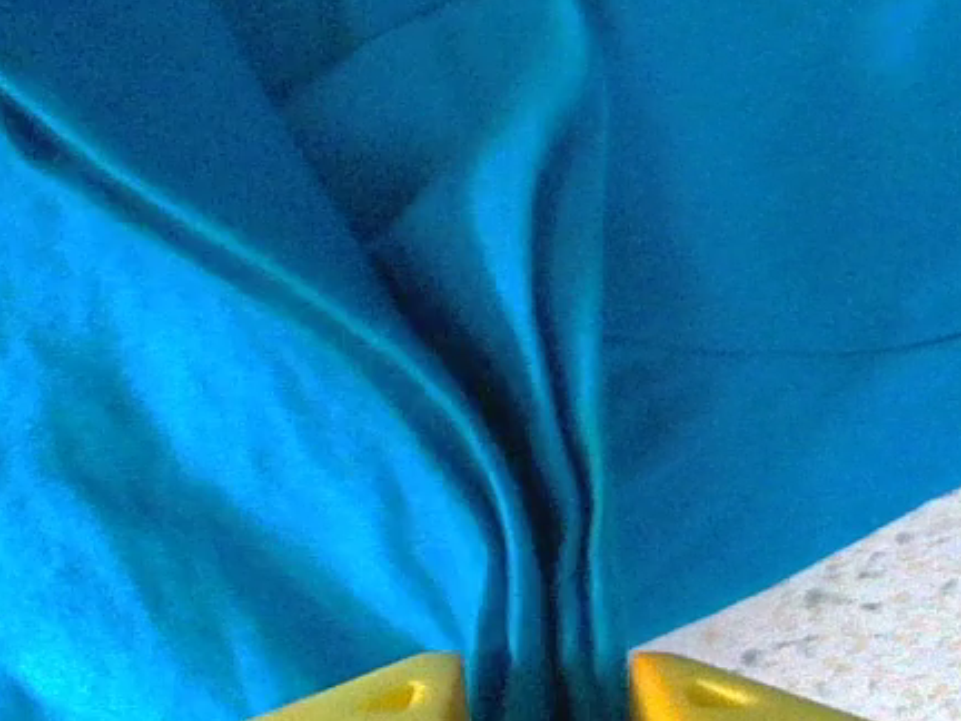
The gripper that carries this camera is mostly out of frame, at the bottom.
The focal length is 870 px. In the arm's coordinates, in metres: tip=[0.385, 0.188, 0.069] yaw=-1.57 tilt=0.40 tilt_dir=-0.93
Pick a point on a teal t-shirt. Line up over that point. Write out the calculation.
Teal t-shirt: at (532, 501)
Going straight down, the gripper lands at: (470, 568)
Offset right in the image ≈ 0.010 m
Offset up in the image ≈ 0.008 m
Image right, in the arm's axes = (cos(yaw), sin(yaw)) = (cos(-1.57), sin(-1.57)) = (0.001, -1.000)
Image up, in the arm's axes = (-sin(yaw), cos(yaw)) = (1.000, 0.001)
Move = offset right · image right + offset up · image up = 0.010 · (0.001, -1.000) + 0.008 · (1.000, 0.001) = (0.008, -0.010) m
Goal = tip + move = (0.385, 0.188) + (0.008, -0.010) = (0.393, 0.178) m
Length of the move = √(0.008² + (-0.010)²) = 0.013 m
Lined up to begin with (within 0.02 m)? 0.013 < 0.02, so yes
